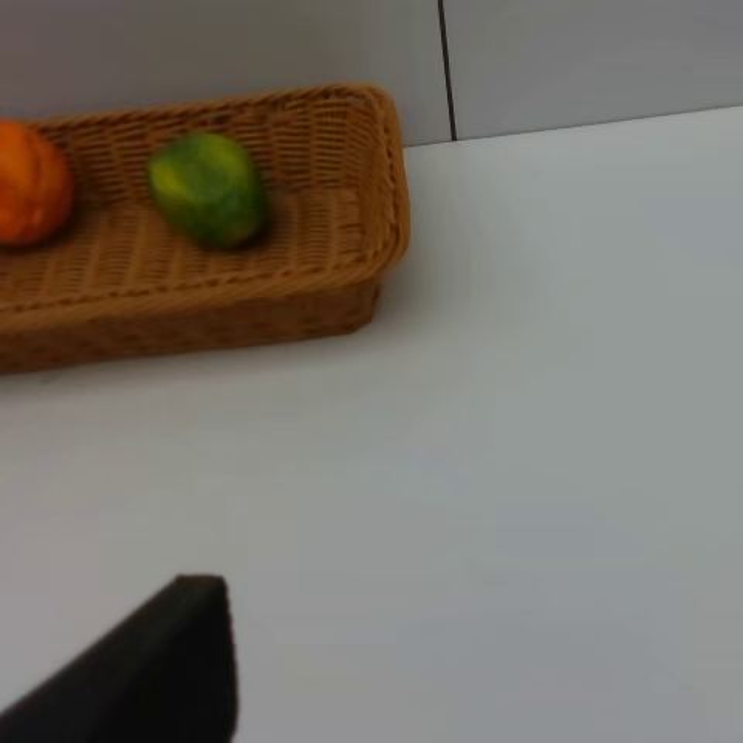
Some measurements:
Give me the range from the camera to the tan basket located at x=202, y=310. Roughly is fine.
48 cm
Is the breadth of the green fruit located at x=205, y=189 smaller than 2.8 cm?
no
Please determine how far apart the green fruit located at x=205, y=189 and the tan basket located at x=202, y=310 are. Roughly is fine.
10 cm
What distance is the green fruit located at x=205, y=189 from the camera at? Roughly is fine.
55 cm
